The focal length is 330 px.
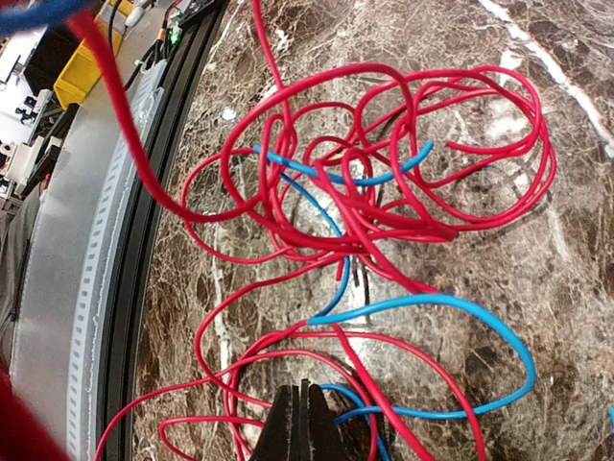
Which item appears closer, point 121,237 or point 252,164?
point 252,164

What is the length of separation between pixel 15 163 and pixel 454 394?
1.02 metres

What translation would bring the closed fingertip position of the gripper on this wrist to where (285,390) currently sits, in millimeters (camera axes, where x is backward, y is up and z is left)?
(8, 7, 4)

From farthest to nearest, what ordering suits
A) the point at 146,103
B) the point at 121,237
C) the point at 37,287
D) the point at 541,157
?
the point at 37,287
the point at 146,103
the point at 121,237
the point at 541,157

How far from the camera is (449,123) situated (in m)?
0.11

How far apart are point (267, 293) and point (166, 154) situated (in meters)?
0.15

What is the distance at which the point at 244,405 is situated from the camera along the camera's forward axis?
0.12 metres

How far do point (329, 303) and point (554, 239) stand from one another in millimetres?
79

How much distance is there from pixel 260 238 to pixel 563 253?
0.381ft

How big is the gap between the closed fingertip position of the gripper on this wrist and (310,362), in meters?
0.02

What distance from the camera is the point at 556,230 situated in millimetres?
77

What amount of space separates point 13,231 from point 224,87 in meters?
0.93

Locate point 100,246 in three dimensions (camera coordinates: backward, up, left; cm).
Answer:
(-24.5, -1.3, 16.8)

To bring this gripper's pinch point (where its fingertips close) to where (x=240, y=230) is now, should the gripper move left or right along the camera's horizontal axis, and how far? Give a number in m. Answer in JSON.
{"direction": "left", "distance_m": 0.027}

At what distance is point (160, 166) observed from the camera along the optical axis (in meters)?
0.22

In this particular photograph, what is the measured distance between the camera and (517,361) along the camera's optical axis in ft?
0.24

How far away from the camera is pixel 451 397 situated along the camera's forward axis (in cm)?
8.1

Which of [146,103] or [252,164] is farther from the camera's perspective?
[146,103]

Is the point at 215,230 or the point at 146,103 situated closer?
the point at 215,230

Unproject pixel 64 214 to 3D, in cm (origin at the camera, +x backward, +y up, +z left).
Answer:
(-35.7, 2.2, 30.6)

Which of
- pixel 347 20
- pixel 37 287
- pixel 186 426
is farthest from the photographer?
pixel 37 287

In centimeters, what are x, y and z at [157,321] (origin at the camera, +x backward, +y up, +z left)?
(-17.0, -5.1, 7.9)

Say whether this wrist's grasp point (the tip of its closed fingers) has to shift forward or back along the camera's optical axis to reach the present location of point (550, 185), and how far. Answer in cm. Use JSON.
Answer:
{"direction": "back", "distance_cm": 1.7}

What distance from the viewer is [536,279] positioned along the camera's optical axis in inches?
3.05

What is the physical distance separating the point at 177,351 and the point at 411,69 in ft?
0.57

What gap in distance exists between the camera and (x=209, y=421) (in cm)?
11.9

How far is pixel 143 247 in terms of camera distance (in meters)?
0.21
